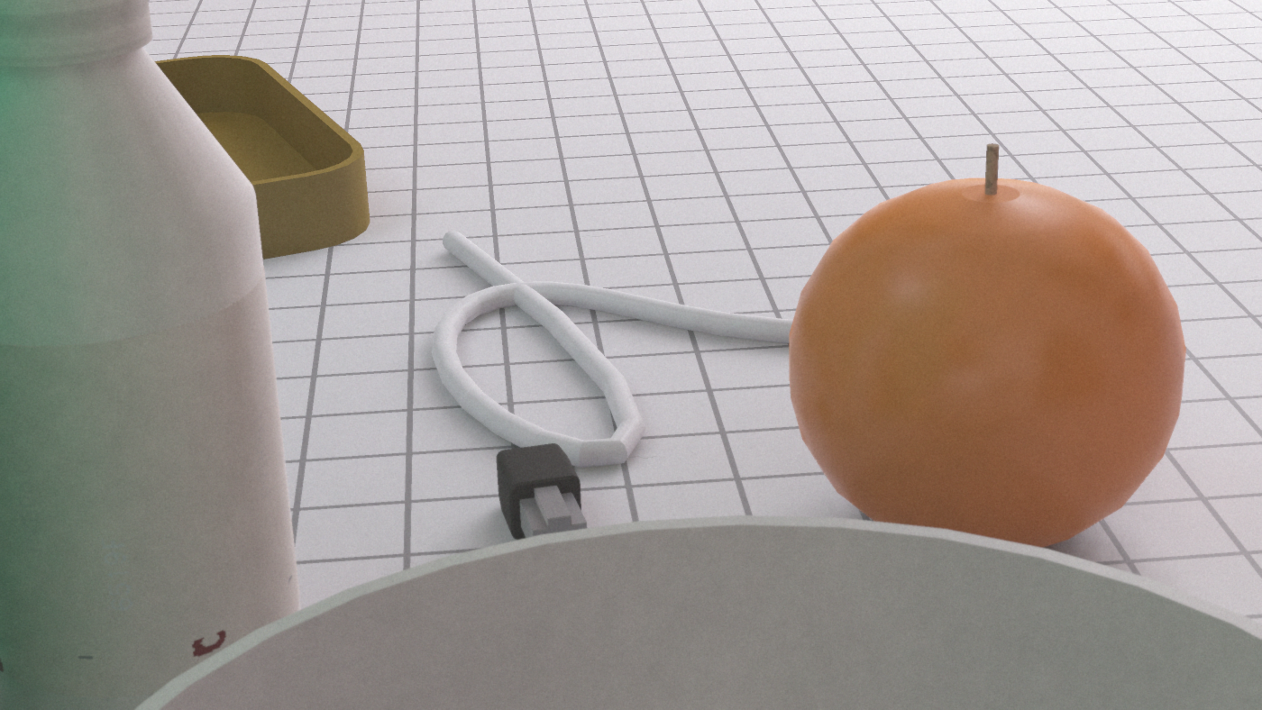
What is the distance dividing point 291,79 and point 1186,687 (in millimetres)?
582

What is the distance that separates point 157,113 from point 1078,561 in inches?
6.59

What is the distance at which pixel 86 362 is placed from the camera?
1.084ft

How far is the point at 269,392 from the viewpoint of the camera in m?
0.361

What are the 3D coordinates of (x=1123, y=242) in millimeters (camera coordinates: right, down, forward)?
(99, -23, 401)

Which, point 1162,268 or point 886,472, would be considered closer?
point 886,472

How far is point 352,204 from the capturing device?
617 mm

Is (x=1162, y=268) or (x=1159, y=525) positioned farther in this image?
(x=1162, y=268)

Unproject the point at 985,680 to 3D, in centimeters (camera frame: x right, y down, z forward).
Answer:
(5.2, 4.8, 29.5)

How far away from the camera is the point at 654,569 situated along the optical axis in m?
0.302

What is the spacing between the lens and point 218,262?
0.339 m

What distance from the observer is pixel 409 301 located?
570mm

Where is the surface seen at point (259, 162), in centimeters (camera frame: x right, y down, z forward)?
(-12.8, -6.6, 68.5)

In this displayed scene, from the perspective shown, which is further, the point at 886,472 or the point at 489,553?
the point at 886,472

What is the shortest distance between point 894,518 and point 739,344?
13.4cm

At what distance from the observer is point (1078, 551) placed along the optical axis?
424 millimetres

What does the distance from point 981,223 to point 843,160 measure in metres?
0.285

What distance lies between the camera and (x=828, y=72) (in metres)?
0.782

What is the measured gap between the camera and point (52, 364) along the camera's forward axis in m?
0.330

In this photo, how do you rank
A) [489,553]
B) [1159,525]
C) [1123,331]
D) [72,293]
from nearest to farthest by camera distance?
[489,553] < [72,293] < [1123,331] < [1159,525]

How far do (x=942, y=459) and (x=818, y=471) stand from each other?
7.6cm

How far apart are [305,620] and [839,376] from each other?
15.1 cm

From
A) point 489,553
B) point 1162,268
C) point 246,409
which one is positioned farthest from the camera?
point 1162,268
